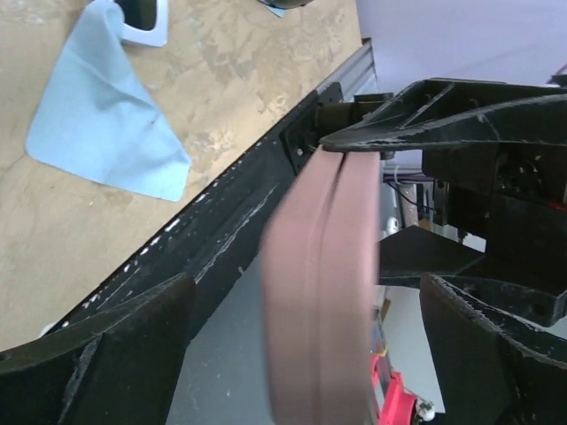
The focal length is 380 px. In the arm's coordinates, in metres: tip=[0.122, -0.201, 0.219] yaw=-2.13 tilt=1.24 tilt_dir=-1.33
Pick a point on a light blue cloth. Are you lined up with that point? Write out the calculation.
Light blue cloth: at (101, 135)
Where the gripper would land, going straight down: (12, 238)
Offset right in the image: about 0.059 m
Offset up in the image: about 0.071 m
Image right, in the arm's axes = (cos(yaw), sin(yaw)) = (cos(-2.13), sin(-2.13)) = (-0.531, -0.848)
Image up, in the arm's axes = (-sin(yaw), cos(yaw)) = (0.848, -0.531)
Move = offset right * image right + offset up * image up = 0.059 * (-0.531, -0.848) + 0.071 * (0.848, -0.531) = (0.029, -0.088) m
Goal = tip + move = (0.122, -0.201) + (0.029, -0.088) = (0.151, -0.289) m
Distance to move = sqrt(0.029^2 + (-0.088)^2) = 0.093 m
Lined up (within 0.02 m)? 0.093 >= 0.02, so no
